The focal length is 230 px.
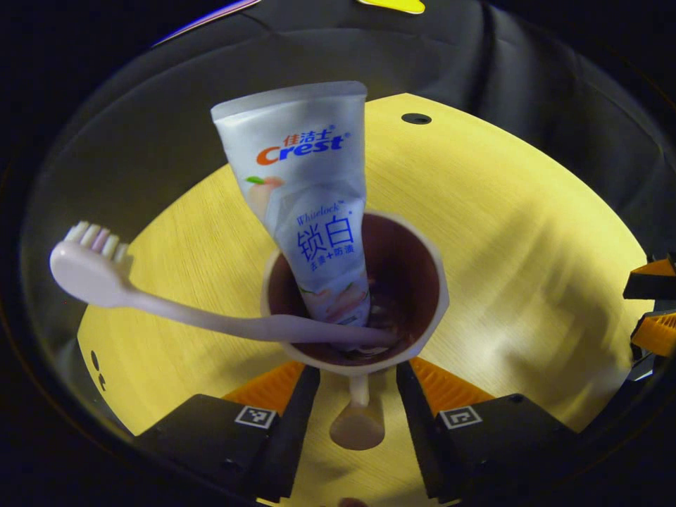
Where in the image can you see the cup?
(407, 282)

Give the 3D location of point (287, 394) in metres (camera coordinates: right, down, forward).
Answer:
(-0.026, 0.075, 0.085)

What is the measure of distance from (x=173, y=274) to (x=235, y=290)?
104mm

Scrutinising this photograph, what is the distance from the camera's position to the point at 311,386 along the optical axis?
4.19 inches

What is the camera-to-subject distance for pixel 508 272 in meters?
0.164

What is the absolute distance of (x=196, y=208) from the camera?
259mm

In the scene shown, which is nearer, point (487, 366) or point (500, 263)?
point (487, 366)

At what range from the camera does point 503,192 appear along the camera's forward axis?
21.2 centimetres

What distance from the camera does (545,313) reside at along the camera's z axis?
137mm

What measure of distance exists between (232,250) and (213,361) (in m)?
0.129

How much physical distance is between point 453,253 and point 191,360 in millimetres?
282

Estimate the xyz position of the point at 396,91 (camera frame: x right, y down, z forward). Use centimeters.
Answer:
(11.6, -40.5, 36.0)

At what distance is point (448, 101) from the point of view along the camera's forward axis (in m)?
0.433

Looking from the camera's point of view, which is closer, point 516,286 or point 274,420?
point 274,420

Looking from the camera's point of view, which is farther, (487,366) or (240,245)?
(240,245)

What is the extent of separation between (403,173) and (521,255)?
16.6 centimetres

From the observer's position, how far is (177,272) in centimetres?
21.8

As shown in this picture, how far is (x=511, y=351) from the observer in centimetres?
13.0
